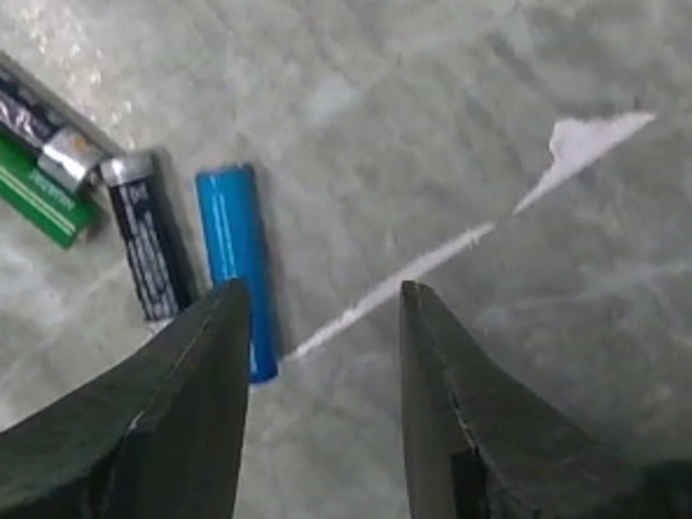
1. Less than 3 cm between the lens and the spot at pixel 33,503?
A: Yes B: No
B
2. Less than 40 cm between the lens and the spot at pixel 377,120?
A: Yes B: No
A
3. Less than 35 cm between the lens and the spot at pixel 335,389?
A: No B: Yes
B
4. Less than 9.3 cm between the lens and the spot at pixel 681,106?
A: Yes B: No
B
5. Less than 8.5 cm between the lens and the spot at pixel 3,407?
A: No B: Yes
A
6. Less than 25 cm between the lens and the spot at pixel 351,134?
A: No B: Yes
B
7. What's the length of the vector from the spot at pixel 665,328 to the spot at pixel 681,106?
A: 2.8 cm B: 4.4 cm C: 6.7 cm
B
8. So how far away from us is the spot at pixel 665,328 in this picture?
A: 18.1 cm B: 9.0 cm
A
